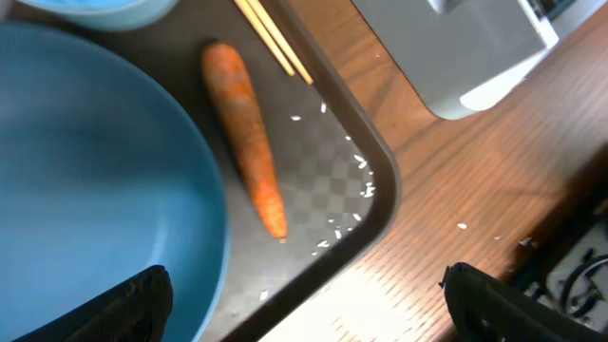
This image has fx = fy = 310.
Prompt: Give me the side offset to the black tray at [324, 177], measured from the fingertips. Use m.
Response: Right by 0.014 metres.

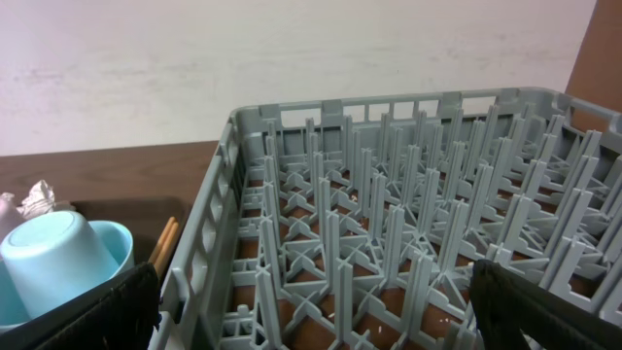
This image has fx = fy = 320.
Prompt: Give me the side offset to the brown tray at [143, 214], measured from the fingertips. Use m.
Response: Left by 0.219 metres.

